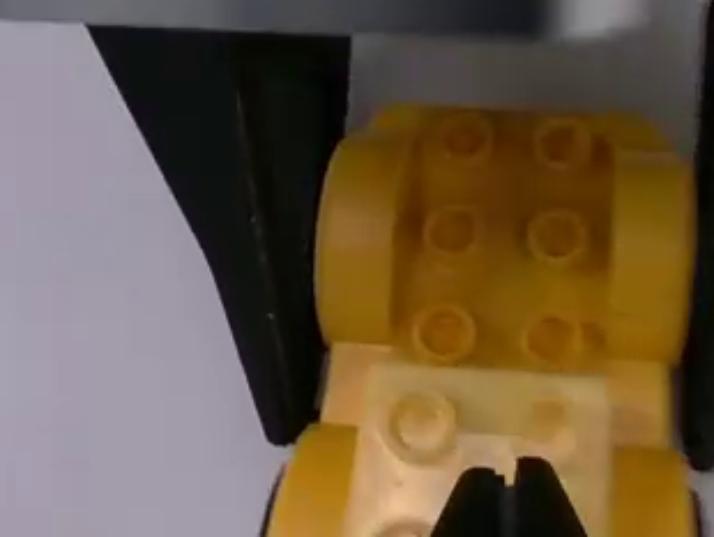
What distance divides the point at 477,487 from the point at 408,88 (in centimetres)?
10.5

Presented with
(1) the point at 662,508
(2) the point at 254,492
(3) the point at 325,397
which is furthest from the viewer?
(2) the point at 254,492

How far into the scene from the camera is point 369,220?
132 millimetres

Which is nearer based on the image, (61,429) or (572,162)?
(572,162)

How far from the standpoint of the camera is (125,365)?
0.167 metres

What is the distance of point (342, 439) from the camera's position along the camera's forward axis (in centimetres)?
12.8

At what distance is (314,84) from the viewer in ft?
0.457

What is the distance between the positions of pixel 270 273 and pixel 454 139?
0.124 feet

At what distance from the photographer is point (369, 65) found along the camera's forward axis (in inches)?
7.01

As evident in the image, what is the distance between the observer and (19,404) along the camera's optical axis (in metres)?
0.168

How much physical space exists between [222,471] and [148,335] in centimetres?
2.8

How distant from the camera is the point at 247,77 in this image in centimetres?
11.3

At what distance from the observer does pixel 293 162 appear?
12.8cm

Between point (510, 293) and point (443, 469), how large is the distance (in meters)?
0.033

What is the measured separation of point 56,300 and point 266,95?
75 millimetres

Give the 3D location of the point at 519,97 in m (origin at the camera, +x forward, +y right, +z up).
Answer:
(0.171, 0.031, 0.033)

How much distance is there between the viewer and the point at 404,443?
0.376 feet

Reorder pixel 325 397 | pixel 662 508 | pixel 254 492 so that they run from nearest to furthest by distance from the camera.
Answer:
pixel 662 508 < pixel 325 397 < pixel 254 492

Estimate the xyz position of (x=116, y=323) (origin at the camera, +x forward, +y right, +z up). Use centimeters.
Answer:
(17.0, -4.2, -0.9)

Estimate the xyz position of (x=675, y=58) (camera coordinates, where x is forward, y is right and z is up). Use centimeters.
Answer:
(16.8, 6.2, 4.1)

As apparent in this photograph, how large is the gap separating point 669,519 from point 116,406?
0.096 meters

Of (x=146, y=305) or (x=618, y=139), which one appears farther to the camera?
(x=146, y=305)
